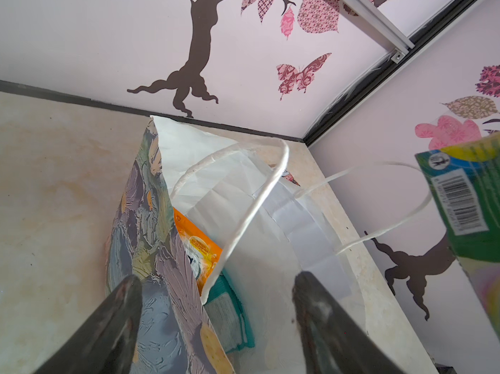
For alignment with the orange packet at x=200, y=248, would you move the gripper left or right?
It's left for the orange packet at x=200, y=248.

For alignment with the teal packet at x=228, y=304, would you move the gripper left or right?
It's right for the teal packet at x=228, y=304.

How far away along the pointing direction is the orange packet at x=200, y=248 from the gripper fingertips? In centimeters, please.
Close to 12.6 cm.

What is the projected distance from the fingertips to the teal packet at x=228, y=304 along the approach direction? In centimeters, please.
About 13.3 cm, forward only.

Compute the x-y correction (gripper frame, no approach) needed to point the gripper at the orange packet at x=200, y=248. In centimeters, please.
The gripper should go 1.5 cm left and 11.4 cm down.

